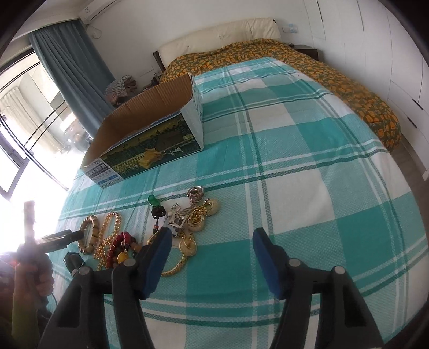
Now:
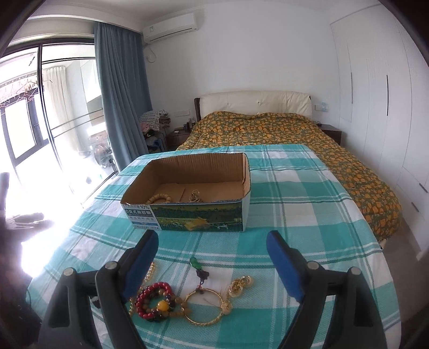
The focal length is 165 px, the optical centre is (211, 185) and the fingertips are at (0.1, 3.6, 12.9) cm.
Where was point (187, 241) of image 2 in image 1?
[146, 180]
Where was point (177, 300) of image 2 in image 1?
[137, 248]
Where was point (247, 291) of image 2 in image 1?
[212, 220]
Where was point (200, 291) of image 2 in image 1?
[160, 231]
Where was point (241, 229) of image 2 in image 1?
[198, 148]
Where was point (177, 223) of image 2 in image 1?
[132, 165]
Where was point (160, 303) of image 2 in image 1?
[119, 256]
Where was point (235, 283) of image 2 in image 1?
[195, 212]
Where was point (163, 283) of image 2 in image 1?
[122, 233]
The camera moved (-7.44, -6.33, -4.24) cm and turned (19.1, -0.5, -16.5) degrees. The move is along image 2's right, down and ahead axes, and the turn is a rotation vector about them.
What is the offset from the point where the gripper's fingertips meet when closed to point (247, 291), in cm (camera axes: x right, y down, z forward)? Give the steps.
In image 1: (212, 220)
Lens distortion: too large to triangulate
Depth: about 21.7 cm
Right of the camera: about 5.6 cm
Down from the camera: about 16.7 cm
Offset = (right, down, depth) - fingertips = (5.6, 16.7, 21.7) - (0.1, 3.6, 12.9) = (5.5, 13.1, 8.8) cm
Would closing now pinch that exact spot? no
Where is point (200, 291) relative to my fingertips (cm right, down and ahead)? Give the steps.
In image 1: (160, 231)
Lens distortion: large, but it has little effect on this depth
With the camera's turn undone = (160, 231) rotated by (-19.1, 0.5, 16.5) degrees = (133, 278)
Parallax in x = 133 - 200 = -67 px
Pixels from centre = 133 - 211 = -78 px
Depth = (focal length * move right - pixels from centre * move ahead) / parallax = (165 * (-7.44) - (-78) * (-4.24)) / (-67) = (-1227.6 - 330.72) / (-67) = -1558.32 / (-67) = 23.3 cm
Right of the camera: about -1.8 cm
Down from the camera: about 17.4 cm
Offset = (right, down, depth) - fingertips = (-1.8, 17.4, 23.3) - (0.1, 3.6, 12.9) = (-1.9, 13.8, 10.4) cm
Would closing now pinch that exact spot? no
